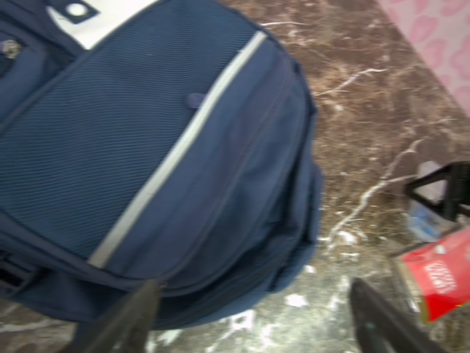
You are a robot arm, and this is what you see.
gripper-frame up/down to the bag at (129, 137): up 4.5 centimetres
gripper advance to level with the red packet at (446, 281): 11.8 centimetres
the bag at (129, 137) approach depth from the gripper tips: 8.7 centimetres
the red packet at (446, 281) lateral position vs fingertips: right 27.4 centimetres
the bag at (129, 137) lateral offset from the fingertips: left 9.2 centimetres
